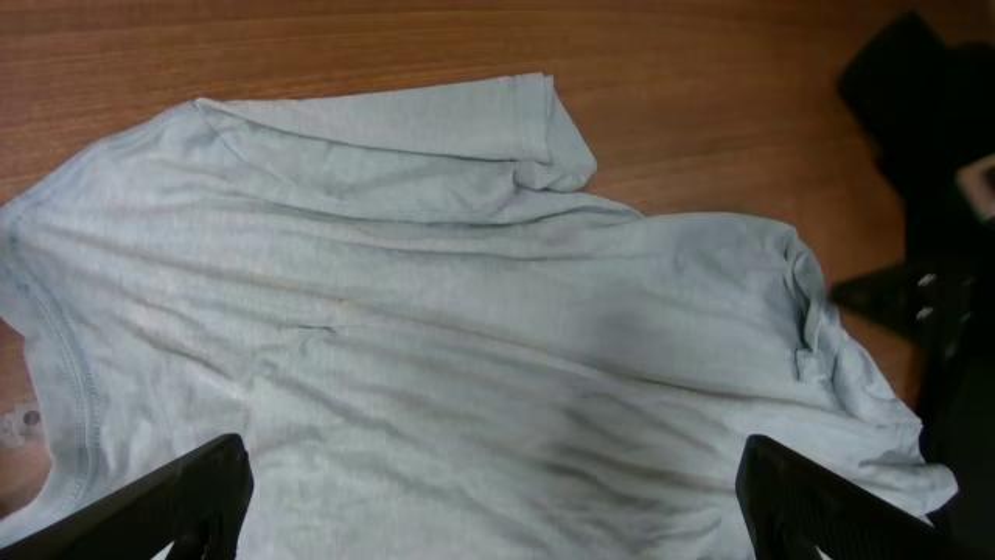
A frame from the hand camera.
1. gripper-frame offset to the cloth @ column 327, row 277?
left: 10.2 cm, then down: 5.9 cm, then forward: 20.2 cm
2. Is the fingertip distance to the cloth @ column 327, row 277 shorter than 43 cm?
yes
